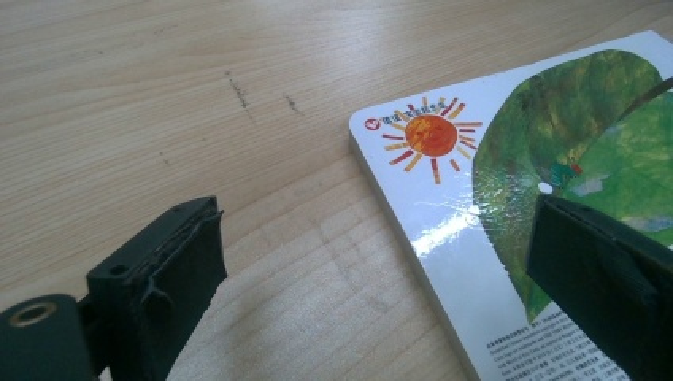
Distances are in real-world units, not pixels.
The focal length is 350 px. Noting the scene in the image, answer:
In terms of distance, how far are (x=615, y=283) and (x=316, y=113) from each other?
13.2cm

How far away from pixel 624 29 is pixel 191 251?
0.918 ft

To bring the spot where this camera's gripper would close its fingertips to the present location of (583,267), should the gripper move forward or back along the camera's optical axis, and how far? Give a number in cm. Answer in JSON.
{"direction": "back", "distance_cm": 3.9}

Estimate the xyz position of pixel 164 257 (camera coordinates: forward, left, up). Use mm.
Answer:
(65, 33, -13)

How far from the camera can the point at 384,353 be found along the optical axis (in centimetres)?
11.1

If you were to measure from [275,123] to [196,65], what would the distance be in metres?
0.062

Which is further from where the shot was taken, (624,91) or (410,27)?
(410,27)

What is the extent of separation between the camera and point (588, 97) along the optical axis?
15.9 cm

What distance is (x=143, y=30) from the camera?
7.91 inches

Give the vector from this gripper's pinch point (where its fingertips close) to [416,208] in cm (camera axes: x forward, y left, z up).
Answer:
(1.5, -2.0, 0.1)

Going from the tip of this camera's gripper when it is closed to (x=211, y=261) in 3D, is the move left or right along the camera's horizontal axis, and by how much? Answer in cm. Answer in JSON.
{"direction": "left", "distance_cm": 4.0}

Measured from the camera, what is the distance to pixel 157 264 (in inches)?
2.45

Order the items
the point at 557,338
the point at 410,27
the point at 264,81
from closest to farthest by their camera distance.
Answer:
the point at 557,338
the point at 264,81
the point at 410,27

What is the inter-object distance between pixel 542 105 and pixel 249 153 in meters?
0.135

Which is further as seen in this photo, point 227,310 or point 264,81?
point 264,81

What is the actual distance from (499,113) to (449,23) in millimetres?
92

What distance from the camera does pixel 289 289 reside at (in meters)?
0.121

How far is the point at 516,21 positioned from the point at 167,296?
0.809 ft

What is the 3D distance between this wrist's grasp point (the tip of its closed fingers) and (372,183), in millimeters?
31

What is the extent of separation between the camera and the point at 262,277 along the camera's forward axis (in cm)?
12.4

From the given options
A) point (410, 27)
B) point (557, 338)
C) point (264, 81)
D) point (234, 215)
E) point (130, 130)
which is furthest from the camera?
point (410, 27)

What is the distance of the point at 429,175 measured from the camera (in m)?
0.137

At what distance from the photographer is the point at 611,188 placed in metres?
0.133

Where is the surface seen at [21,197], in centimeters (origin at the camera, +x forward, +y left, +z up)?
(13.9, 12.8, -0.3)

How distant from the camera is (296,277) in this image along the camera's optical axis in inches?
4.87

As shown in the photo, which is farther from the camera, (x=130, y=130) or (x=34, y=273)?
(x=130, y=130)

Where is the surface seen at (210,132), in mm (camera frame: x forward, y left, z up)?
(160, 59, 27)
